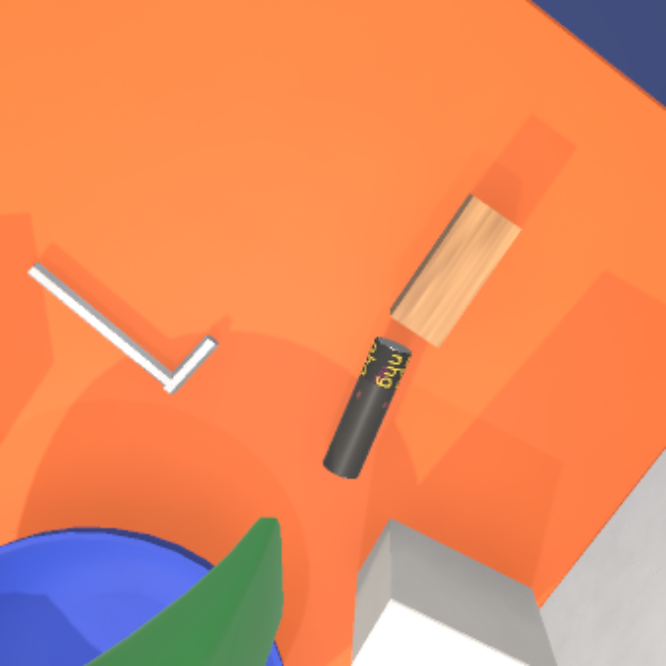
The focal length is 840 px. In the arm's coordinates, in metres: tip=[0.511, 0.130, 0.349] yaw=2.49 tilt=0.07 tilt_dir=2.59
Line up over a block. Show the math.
Block: at (454, 270)
Spot straight below the gripper: (429, 287)
Gap right in the image ≈ 0.012 m
Gap up in the image ≈ 0.008 m
Image right, in the arm's axes = (cos(yaw), sin(yaw)) = (cos(2.49), sin(2.49)) = (-0.795, 0.606)
Image up, in the arm's axes = (-sin(yaw), cos(yaw)) = (-0.606, -0.795)
Move = gap right × image right + gap up × image up = 0.012 × (-0.795, 0.606) + 0.008 × (-0.606, -0.795) = (-0.014, 0.001) m
Target = tip + move = (0.511, 0.130) + (-0.014, 0.001) = (0.497, 0.131) m
Distance to move = √((-0.014)² + 0.001²) = 0.014 m
Lined up already (within 0.02 m)? 0.014 < 0.02, so yes
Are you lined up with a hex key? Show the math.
Hex key: at (121, 337)
Spot straight below the gripper: (429, 287)
Gap right in the image ≈ -0.138 m
Gap up in the image ≈ -0.025 m
Image right, in the arm's axes = (cos(yaw), sin(yaw)) = (cos(2.49), sin(2.49)) = (-0.795, 0.606)
Image up, in the arm's axes = (-sin(yaw), cos(yaw)) = (-0.606, -0.795)
Move = gap right × image right + gap up × image up = -0.138 × (-0.795, 0.606) + (-0.025) × (-0.606, -0.795) = (0.125, -0.064) m
Target = tip + move = (0.511, 0.130) + (0.125, -0.064) = (0.636, 0.066) m
Distance to move = √(0.125² + (-0.064)²) = 0.140 m
Lined up (within 0.02 m)? 0.140 ≥ 0.02, so no
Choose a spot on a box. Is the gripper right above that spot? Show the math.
Box: at (442, 609)
Spot straight below the gripper: (429, 287)
Gap right in the image ≈ 0.004 m
Gap up in the image ≈ -0.129 m
Image right, in the arm's axes = (cos(yaw), sin(yaw)) = (cos(2.49), sin(2.49)) = (-0.795, 0.606)
Image up, in the arm's axes = (-sin(yaw), cos(yaw)) = (-0.606, -0.795)
Move = gap right × image right + gap up × image up = 0.004 × (-0.795, 0.606) + (-0.129) × (-0.606, -0.795) = (0.075, 0.105) m
Target = tip + move = (0.511, 0.130) + (0.075, 0.105) = (0.586, 0.235) m
Distance to move = √(0.075² + 0.105²) = 0.129 m
Lined up (within 0.02 m)? 0.129 ≥ 0.02, so no
